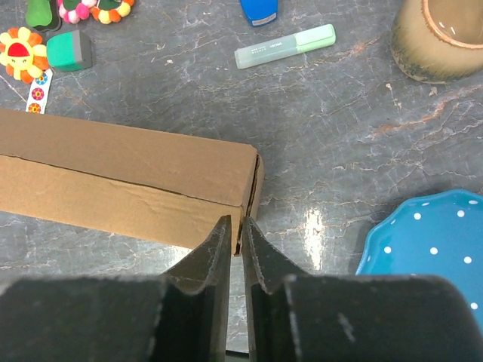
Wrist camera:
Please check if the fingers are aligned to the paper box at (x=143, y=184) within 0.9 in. no
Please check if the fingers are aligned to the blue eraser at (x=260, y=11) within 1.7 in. yes
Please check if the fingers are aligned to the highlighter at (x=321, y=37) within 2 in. no
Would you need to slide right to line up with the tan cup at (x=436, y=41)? yes
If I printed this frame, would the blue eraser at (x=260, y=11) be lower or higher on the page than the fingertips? higher
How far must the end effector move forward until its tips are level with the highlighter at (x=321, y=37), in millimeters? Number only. 259
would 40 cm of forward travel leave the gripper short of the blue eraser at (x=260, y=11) no
